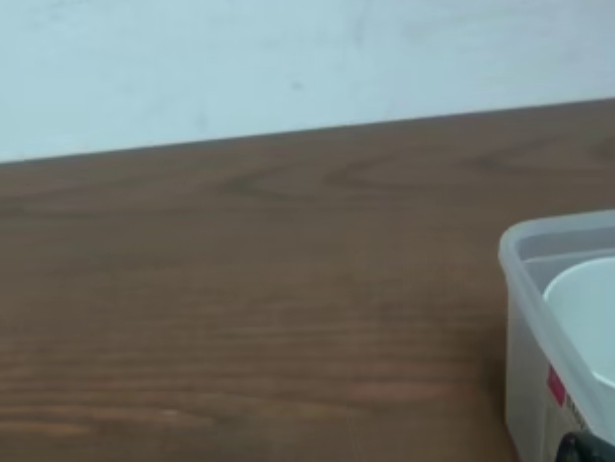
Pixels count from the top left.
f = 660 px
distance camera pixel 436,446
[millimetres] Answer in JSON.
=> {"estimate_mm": 305}
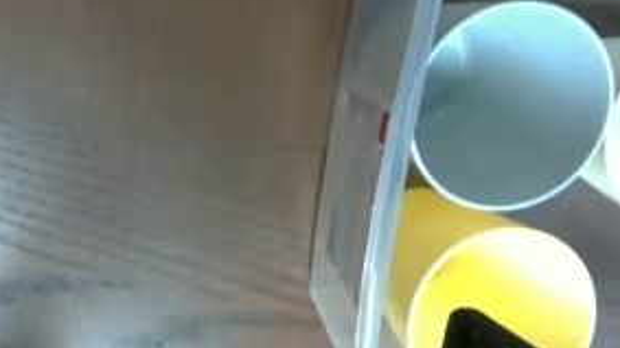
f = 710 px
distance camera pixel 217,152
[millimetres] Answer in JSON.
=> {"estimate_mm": 336}
